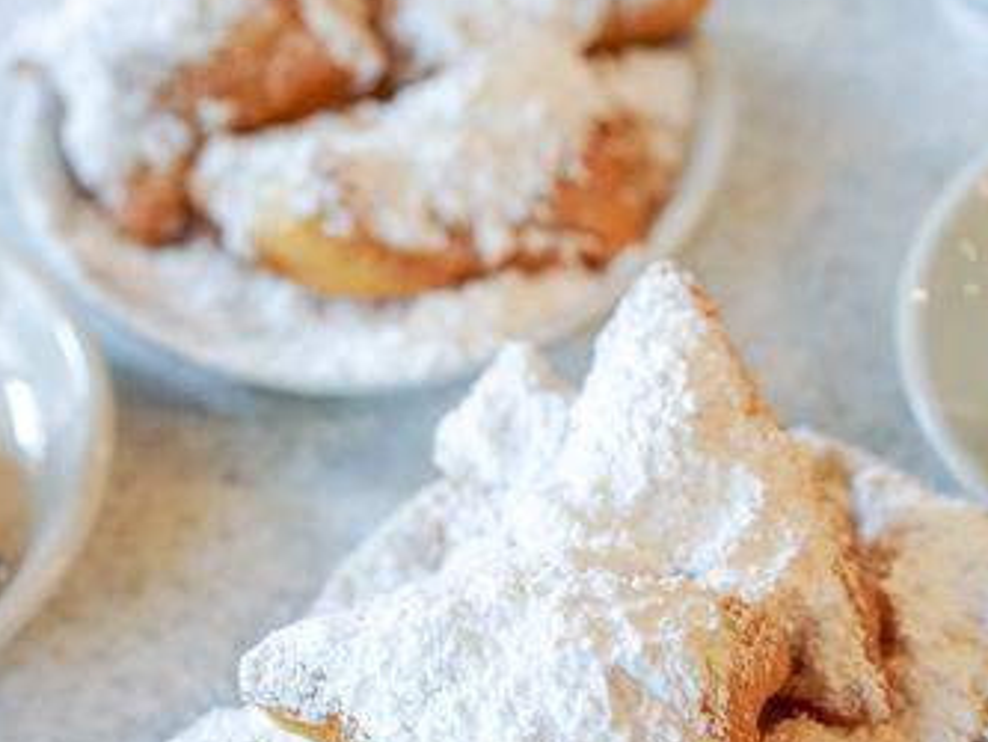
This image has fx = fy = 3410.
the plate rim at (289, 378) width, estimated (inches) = 5.9
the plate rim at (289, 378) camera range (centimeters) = 74.1
